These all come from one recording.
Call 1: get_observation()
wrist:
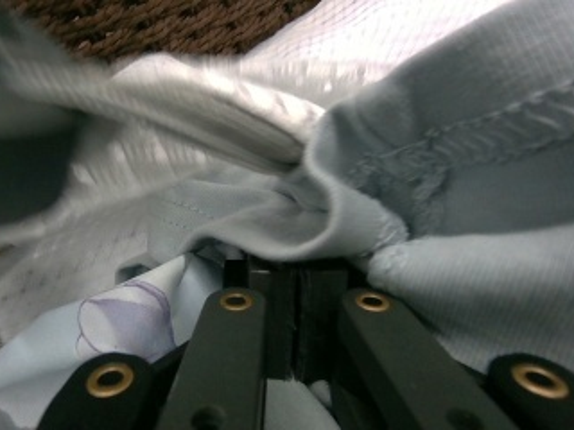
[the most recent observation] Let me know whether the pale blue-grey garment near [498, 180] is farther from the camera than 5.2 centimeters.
Yep.
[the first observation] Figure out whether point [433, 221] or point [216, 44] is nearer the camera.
Point [433, 221].
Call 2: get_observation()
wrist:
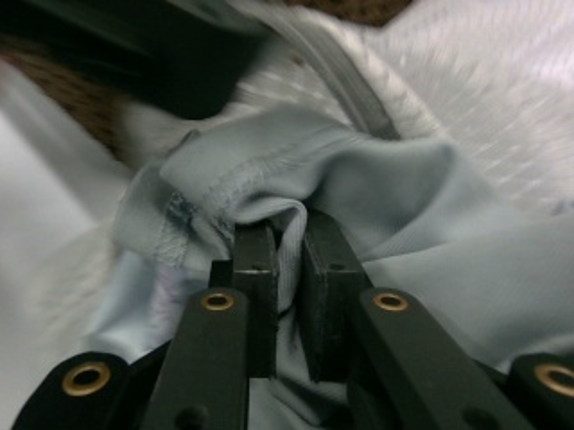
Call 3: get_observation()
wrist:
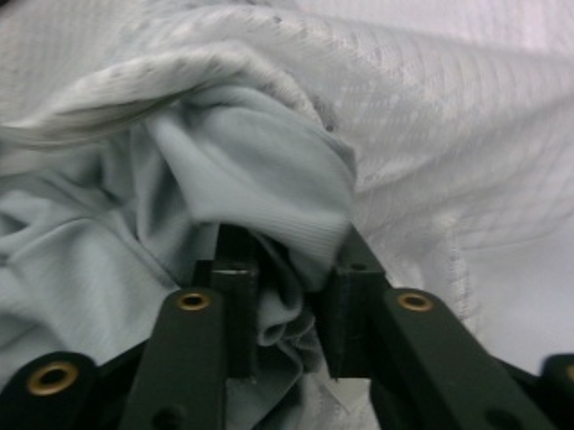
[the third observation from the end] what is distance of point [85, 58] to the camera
14.7 centimeters.
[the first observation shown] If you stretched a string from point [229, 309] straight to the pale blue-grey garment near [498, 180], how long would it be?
5.1 centimeters.
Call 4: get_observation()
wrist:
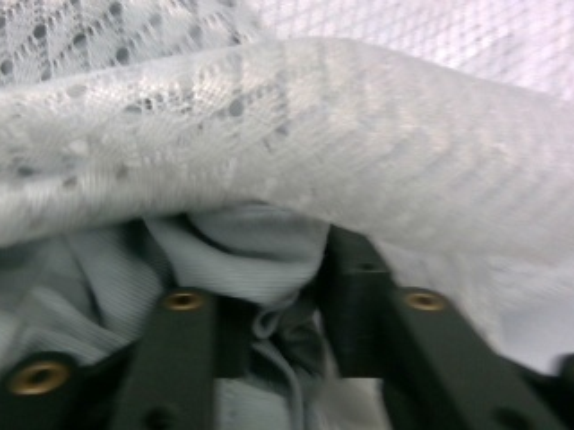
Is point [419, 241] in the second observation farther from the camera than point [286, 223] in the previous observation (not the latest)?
Yep.
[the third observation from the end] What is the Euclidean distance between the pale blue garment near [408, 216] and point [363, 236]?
1.2 centimeters.
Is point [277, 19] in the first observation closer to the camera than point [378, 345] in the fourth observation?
Nope.
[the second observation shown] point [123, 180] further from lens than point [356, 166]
Yep.
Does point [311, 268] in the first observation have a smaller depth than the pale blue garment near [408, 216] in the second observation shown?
Yep.
